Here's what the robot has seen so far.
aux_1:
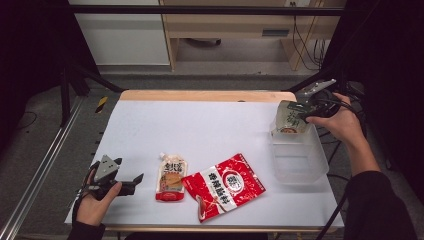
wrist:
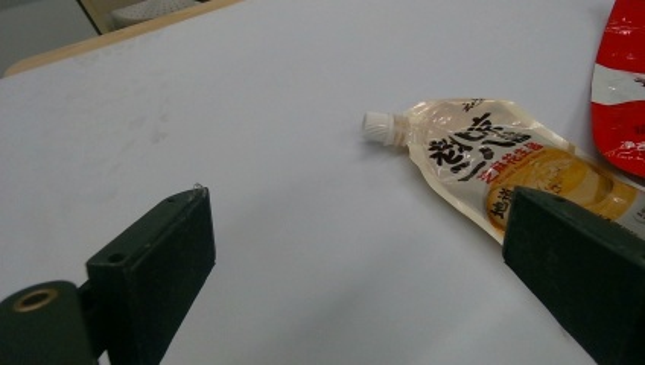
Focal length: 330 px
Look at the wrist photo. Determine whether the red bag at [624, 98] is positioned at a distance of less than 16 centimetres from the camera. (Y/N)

N.

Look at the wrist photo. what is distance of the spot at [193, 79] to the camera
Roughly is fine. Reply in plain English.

It's roughly 29 centimetres from the lens.

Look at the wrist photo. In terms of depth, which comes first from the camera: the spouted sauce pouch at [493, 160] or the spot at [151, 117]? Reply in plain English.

The nearer one is the spouted sauce pouch at [493, 160].

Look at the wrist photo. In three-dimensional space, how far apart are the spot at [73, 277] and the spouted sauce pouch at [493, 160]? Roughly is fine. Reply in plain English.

24 centimetres

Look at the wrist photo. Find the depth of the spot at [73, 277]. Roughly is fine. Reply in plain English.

Estimated at 17 centimetres.

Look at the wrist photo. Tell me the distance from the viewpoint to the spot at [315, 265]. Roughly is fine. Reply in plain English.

The depth is 17 centimetres.

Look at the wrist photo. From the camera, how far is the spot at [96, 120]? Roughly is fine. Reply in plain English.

26 centimetres from the camera.

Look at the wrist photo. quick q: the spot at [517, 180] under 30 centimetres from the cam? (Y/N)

Y.

